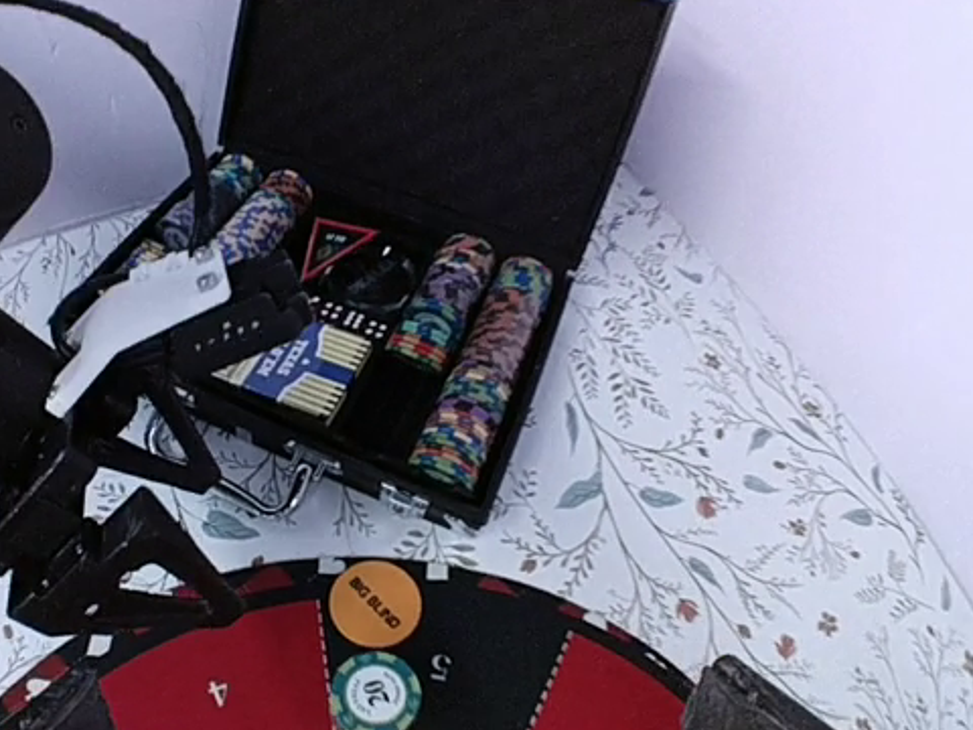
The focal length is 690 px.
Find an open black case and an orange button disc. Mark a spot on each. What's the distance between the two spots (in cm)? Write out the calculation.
Open black case: at (410, 282), depth ≈ 47.8 cm
Orange button disc: at (376, 605), depth ≈ 34.7 cm
Offset in the image plane ≈ 18.3 cm
Depth offset = 47.8 - 34.7 = 13.1 cm
Distance = √(offset in the image plane² + depth offset²) = √(18.3² + 13.1²) = 22.5 cm
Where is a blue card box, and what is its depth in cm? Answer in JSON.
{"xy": [301, 370], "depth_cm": 40.8}
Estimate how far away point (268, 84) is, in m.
0.491
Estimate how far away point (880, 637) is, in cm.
35.5
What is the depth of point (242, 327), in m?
0.226
